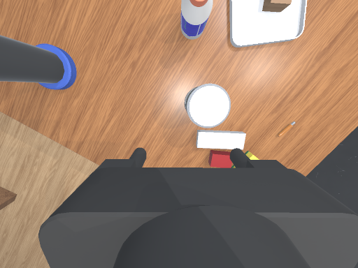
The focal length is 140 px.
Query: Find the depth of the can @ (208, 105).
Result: 23.5 centimetres
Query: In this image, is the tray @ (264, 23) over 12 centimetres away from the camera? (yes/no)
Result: Yes
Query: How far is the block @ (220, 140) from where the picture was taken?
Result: 34.3 centimetres
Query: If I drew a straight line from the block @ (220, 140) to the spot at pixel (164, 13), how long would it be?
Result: 29.7 centimetres
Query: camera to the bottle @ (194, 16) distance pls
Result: 22.3 centimetres
